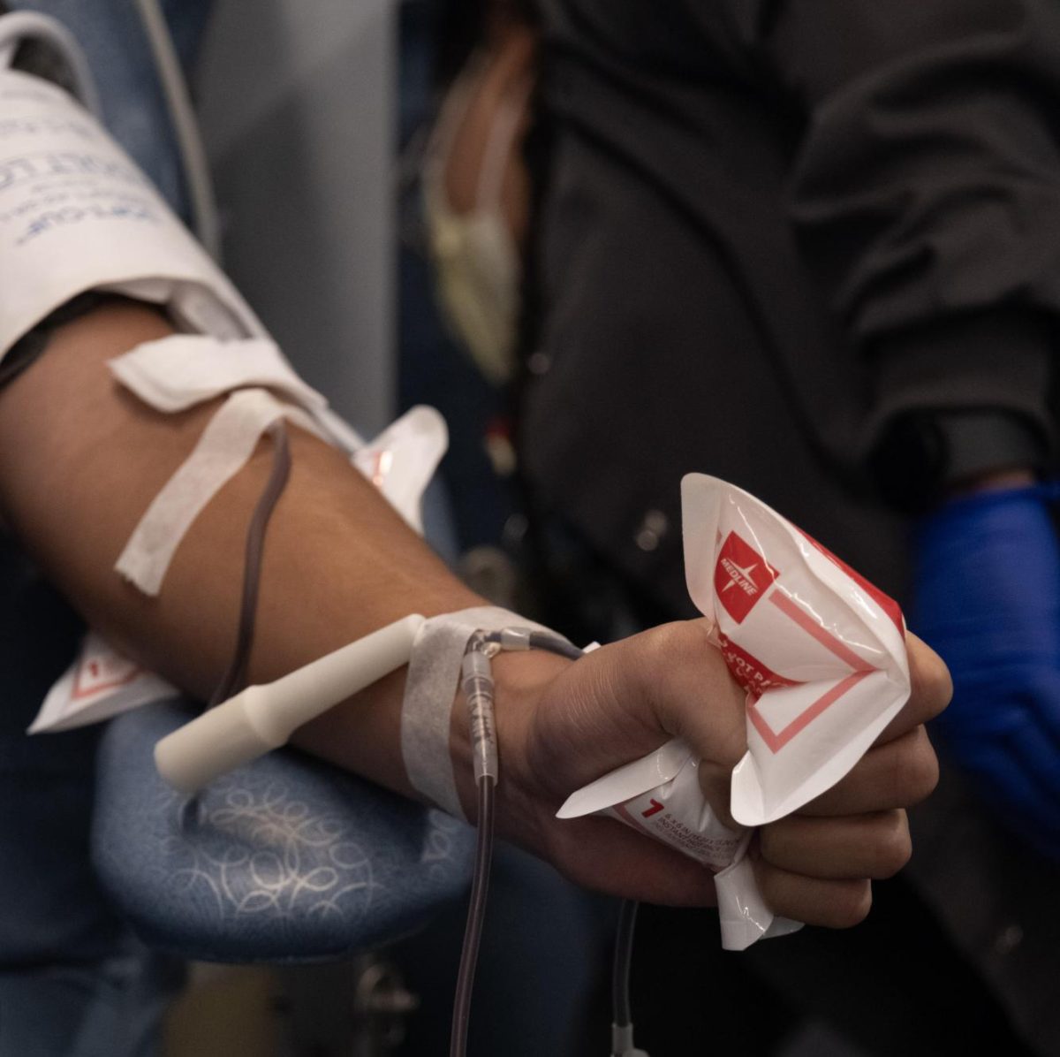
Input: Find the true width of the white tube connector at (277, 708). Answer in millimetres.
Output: About 15 mm.
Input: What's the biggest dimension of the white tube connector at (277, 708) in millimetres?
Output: It's 85 mm long.
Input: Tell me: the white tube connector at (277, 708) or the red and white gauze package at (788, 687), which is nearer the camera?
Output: That's the red and white gauze package.
